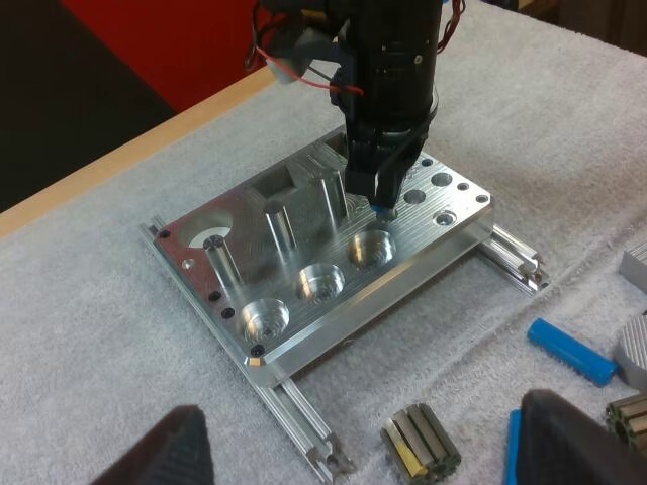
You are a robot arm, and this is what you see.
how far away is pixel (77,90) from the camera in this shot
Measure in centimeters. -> I'd estimate 96.3 centimeters.
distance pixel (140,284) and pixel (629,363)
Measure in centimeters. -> Straight line: 40.6 centimeters.
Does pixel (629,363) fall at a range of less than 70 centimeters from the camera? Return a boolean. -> true
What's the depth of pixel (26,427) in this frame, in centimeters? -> Maybe 48.1 centimeters.
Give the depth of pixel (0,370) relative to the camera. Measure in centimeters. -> 52.3 centimeters, roughly.
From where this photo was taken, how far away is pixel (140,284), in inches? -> The depth is 22.2 inches.
